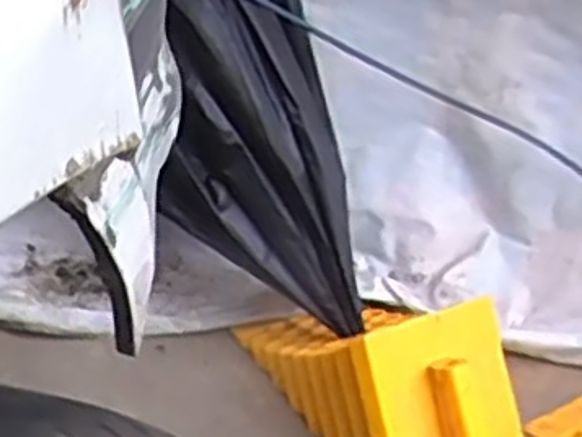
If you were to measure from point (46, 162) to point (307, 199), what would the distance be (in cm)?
104.9

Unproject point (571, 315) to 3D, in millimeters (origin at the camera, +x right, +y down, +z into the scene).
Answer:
(416, 145, 1497)

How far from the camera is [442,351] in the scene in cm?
112.0

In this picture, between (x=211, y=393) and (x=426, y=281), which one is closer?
(x=211, y=393)

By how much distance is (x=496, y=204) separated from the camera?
149.0 centimetres

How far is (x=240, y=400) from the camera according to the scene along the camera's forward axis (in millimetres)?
1305

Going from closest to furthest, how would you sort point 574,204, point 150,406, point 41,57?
point 41,57, point 150,406, point 574,204

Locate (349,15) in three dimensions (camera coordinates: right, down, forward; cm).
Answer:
(8.6, -30.0, 145.6)

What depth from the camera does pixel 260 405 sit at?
1.299 m

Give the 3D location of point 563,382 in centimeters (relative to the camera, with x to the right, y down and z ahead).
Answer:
(37.4, 22.6, 138.4)

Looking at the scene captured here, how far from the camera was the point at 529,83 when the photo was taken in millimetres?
1457

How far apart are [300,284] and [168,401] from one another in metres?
0.237

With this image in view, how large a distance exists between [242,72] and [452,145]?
0.423 m

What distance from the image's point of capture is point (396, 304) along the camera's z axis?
4.634ft

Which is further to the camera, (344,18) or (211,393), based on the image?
(344,18)

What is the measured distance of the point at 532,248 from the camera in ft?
4.907

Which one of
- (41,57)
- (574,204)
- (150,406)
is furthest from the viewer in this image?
(574,204)

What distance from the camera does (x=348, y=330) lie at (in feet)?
4.288

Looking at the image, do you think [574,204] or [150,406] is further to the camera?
[574,204]

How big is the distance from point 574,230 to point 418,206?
227 millimetres

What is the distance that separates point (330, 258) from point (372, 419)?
22.6 centimetres

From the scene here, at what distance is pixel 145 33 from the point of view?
1.818 ft

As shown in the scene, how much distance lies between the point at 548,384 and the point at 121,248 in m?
0.975
